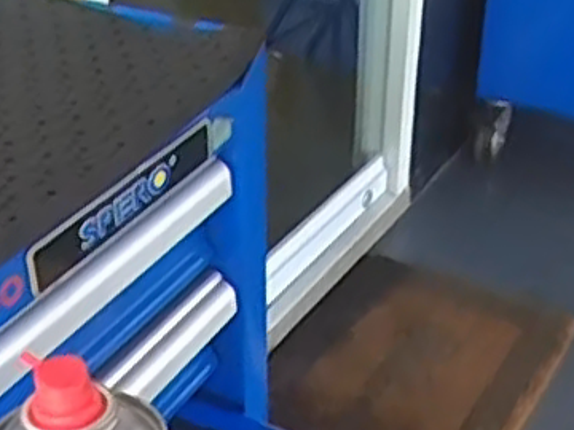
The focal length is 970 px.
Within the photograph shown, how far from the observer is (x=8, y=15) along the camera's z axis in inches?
21.20

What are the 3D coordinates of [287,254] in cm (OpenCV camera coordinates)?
(0.1, 8.3, 205.7)

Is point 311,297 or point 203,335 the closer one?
point 203,335

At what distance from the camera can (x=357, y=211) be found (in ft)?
6.653

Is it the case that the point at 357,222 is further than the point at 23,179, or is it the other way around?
the point at 357,222

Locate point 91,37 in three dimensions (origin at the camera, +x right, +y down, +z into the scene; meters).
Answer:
(-0.103, -0.094, 0.512)

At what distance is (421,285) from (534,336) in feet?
0.704

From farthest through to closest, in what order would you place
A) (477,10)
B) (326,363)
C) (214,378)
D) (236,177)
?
(477,10) > (326,363) > (214,378) > (236,177)

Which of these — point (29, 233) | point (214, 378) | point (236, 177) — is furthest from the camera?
point (214, 378)

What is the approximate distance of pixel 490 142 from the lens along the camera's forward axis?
87.66 inches

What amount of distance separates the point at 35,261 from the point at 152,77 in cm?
13.1

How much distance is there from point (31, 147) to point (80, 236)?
0.045m

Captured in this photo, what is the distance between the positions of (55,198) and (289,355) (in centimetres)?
146.7

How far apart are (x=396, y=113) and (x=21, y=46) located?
63.70 inches

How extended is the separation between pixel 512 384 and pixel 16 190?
54.75 inches

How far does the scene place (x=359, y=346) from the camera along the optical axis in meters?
1.680

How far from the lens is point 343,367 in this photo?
1624mm

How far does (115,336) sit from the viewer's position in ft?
1.747

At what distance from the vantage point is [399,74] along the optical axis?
205.0 cm

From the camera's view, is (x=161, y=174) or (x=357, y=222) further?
(x=357, y=222)

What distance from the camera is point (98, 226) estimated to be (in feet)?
1.330

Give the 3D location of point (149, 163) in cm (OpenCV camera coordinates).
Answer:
(-6.1, -2.3, 42.5)

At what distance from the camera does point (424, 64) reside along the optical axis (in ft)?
6.857
